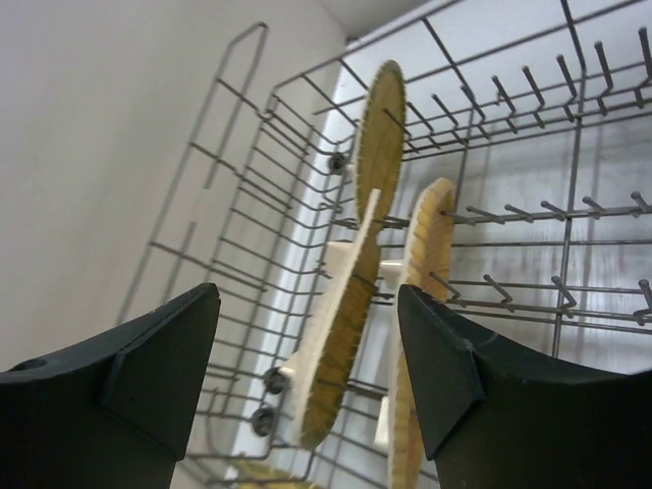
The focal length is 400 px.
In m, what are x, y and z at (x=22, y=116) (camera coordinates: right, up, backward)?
(-0.327, 0.143, -0.423)

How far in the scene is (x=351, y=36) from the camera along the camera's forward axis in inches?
32.47

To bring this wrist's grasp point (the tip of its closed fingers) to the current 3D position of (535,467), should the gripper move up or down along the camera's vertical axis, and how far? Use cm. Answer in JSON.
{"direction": "down", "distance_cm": 1.8}

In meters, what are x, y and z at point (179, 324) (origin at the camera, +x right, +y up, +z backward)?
(-0.041, -0.021, -0.110)

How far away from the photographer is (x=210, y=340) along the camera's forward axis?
141 millimetres

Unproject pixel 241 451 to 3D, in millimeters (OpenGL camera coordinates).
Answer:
(-116, -271, -532)

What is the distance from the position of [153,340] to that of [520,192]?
1.350 ft

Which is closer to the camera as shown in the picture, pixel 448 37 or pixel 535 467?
pixel 535 467

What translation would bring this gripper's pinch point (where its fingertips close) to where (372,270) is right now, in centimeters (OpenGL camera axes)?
(5.1, -0.4, -25.8)

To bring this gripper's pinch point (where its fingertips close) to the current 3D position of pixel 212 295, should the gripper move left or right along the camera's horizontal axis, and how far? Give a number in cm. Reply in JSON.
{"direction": "left", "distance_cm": 3.6}

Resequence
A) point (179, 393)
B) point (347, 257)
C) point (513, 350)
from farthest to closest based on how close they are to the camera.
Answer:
1. point (347, 257)
2. point (179, 393)
3. point (513, 350)

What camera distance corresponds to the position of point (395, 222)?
0.46 meters

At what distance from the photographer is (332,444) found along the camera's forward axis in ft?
1.46

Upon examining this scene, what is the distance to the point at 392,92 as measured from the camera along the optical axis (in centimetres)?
40.5

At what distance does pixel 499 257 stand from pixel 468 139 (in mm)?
150

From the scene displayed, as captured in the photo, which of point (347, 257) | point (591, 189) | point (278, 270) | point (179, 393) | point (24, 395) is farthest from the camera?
point (278, 270)

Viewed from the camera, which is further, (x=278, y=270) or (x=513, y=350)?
(x=278, y=270)

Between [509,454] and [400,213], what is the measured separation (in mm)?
455

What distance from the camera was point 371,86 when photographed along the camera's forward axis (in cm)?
33.3

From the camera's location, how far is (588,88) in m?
0.41

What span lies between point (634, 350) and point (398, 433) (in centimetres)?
21.8

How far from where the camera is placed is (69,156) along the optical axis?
0.45 m

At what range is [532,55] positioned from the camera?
0.48 meters

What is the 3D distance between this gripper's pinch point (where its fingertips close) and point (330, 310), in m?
0.14

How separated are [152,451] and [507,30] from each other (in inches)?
24.04

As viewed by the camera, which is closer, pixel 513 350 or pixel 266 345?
pixel 513 350

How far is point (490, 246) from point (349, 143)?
0.32 metres
